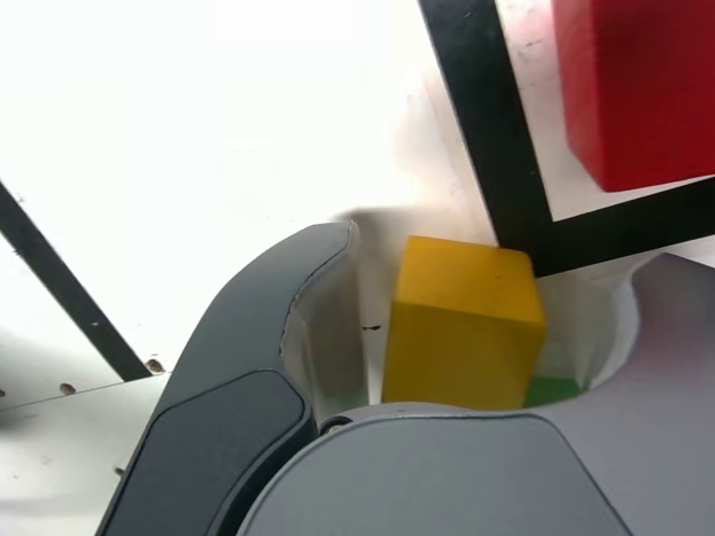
The spot at pixel (x=584, y=379) is how far from the camera? No need to be exact.
I'd say 16 centimetres.

distance from camera to the spot at pixel (x=497, y=297)? No need to be exact.
Maybe 12 centimetres.

Tell me how much more distant the spot at pixel (x=225, y=216) is than the spot at pixel (x=231, y=381). No need to be exact.
It's 9 centimetres deeper.

Give me the direct distance from the spot at pixel (x=440, y=158) to the spot at pixel (x=255, y=445). No need to be exact.
About 10 centimetres, straight-line.

What's the z-distance of the spot at pixel (x=373, y=435) from the camera? No need to be exact.
Approximately 6 centimetres.

Find the distance between the spot at pixel (x=255, y=445) and the camera. No need to be exact.
6 centimetres from the camera.

distance from camera to the spot at pixel (x=440, y=158)? No need to be exact.
Roughly 14 centimetres.

